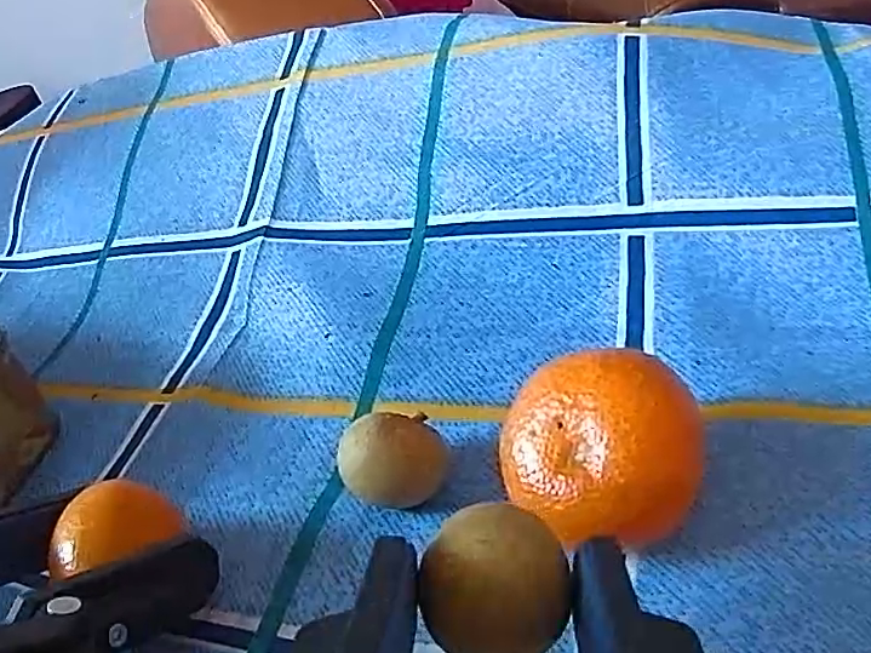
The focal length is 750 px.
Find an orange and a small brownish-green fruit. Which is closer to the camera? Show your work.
Orange: pixel (603, 428), depth ≈ 14.9 cm
Small brownish-green fruit: pixel (496, 591), depth ≈ 11.1 cm
Depths: 11.1 < 14.9
Closer to the camera: small brownish-green fruit
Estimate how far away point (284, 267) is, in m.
0.264
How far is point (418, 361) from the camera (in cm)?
22.6
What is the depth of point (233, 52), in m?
0.325
